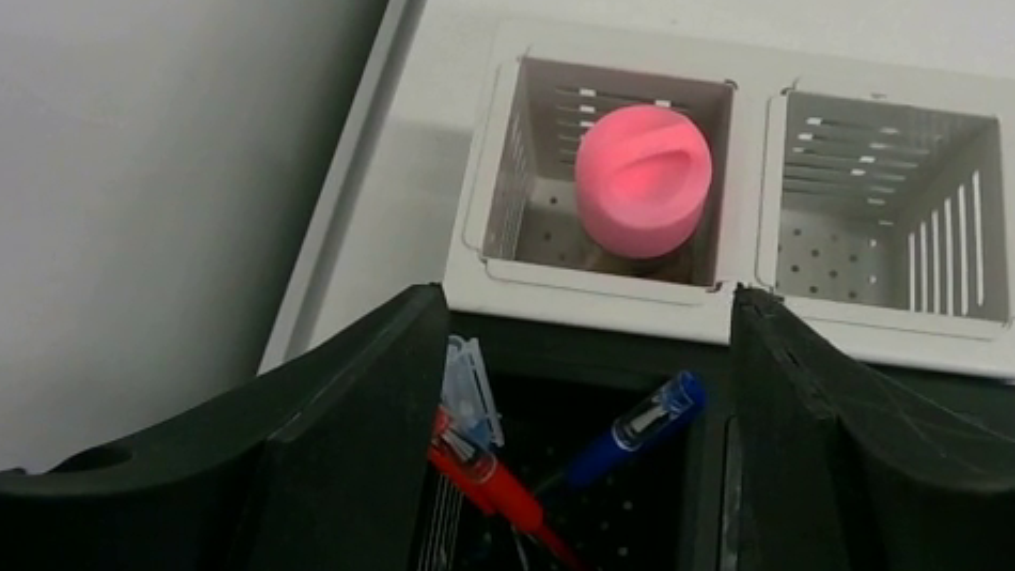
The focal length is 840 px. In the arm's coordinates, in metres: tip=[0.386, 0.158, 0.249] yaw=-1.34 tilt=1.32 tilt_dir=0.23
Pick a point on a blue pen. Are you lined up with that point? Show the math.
Blue pen: pixel (635, 430)
Where the gripper would land if lowered straight down: (590, 436)
Offset right in the picture ~ 0.013 m
Offset up in the picture ~ -0.002 m
Picture right, in the arm's axes = (cos(yaw), sin(yaw)) = (cos(-1.34), sin(-1.34)) = (0.229, -0.973)
Picture up, in the arm's axes = (-sin(yaw), cos(yaw)) = (0.973, 0.229)
Move = offset right * picture right + offset up * picture up = 0.013 * (0.229, -0.973) + (-0.002) * (0.973, 0.229) = (0.001, -0.013) m
Target = tip + move = (0.386, 0.158) + (0.001, -0.013) = (0.387, 0.145) m
Length of the move = sqrt(0.001**2 + (-0.013)**2) = 0.013 m
Lined up (within 0.02 m)? 0.013 < 0.02, so yes
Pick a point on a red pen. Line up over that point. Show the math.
Red pen: pixel (488, 486)
Where the gripper would land if lowered straight down: (590, 436)
Offset right in the picture ~ -0.030 m
Offset up in the picture ~ -0.017 m
Picture right, in the arm's axes = (cos(yaw), sin(yaw)) = (cos(-1.34), sin(-1.34)) = (0.229, -0.973)
Picture up, in the arm's axes = (-sin(yaw), cos(yaw)) = (0.973, 0.229)
Move = offset right * picture right + offset up * picture up = -0.030 * (0.229, -0.973) + (-0.017) * (0.973, 0.229) = (-0.023, 0.025) m
Target = tip + move = (0.386, 0.158) + (-0.023, 0.025) = (0.363, 0.183) m
Length of the move = sqrt((-0.023)**2 + 0.025**2) = 0.034 m
Lined up before moving (within 0.02 m)? 0.034 >= 0.02, so no
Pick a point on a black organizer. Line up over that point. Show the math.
Black organizer: pixel (701, 542)
Where the gripper would land if lowered straight down: (590, 436)
Offset right in the picture ~ 0.031 m
Offset up in the picture ~ -0.033 m
Picture right, in the arm's axes = (cos(yaw), sin(yaw)) = (cos(-1.34), sin(-1.34)) = (0.229, -0.973)
Picture up, in the arm's axes = (-sin(yaw), cos(yaw)) = (0.973, 0.229)
Move = offset right * picture right + offset up * picture up = 0.031 * (0.229, -0.973) + (-0.033) * (0.973, 0.229) = (-0.025, -0.038) m
Target = tip + move = (0.386, 0.158) + (-0.025, -0.038) = (0.361, 0.120) m
Length of the move = sqrt((-0.025)**2 + (-0.038)**2) = 0.045 m
Lined up before moving (within 0.02 m)? 0.045 >= 0.02, so no
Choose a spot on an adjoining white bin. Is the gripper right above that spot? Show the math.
Adjoining white bin: pixel (900, 328)
Where the gripper would land if lowered straight down: (590, 436)
Offset right in the picture ~ 0.095 m
Offset up in the picture ~ 0.028 m
Picture right, in the arm's axes = (cos(yaw), sin(yaw)) = (cos(-1.34), sin(-1.34)) = (0.229, -0.973)
Picture up, in the arm's axes = (-sin(yaw), cos(yaw)) = (0.973, 0.229)
Move = offset right * picture right + offset up * picture up = 0.095 * (0.229, -0.973) + 0.028 * (0.973, 0.229) = (0.049, -0.086) m
Target = tip + move = (0.386, 0.158) + (0.049, -0.086) = (0.435, 0.072) m
Length of the move = sqrt(0.049**2 + (-0.086)**2) = 0.099 m
Lined up (within 0.02 m)? 0.099 >= 0.02, so no
